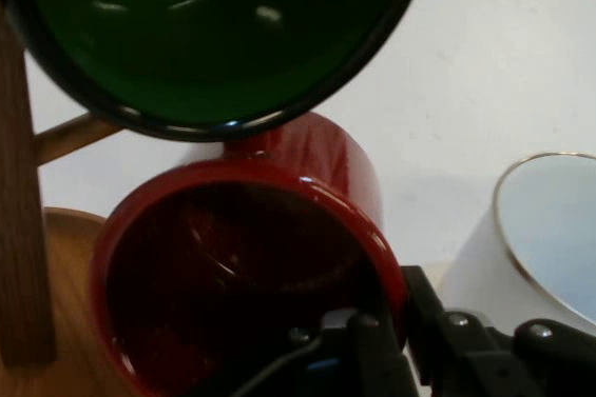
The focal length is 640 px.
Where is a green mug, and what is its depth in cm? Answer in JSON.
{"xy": [197, 40], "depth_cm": 16.2}
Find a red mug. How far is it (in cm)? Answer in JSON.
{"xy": [233, 250], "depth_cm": 23.6}
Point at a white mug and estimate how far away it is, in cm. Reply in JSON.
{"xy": [535, 261], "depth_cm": 28.7}
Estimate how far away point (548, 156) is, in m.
0.304
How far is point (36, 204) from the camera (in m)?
0.209
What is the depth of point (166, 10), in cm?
16.3
